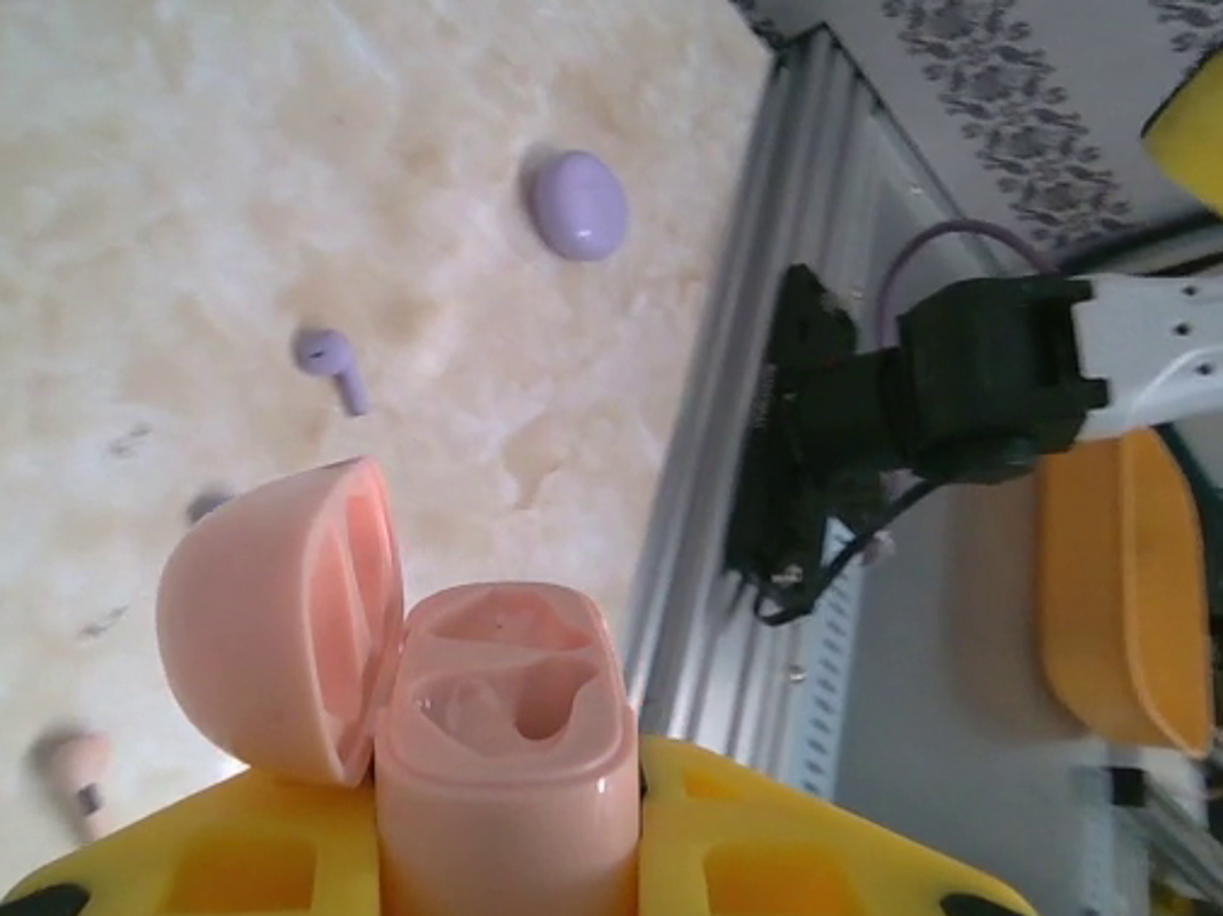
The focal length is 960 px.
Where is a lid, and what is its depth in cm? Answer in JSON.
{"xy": [283, 590], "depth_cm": 6.8}
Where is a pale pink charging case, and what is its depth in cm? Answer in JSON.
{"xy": [487, 699], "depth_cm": 7.8}
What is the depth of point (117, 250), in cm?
29.0
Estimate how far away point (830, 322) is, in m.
0.559
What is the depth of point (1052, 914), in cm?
63.0
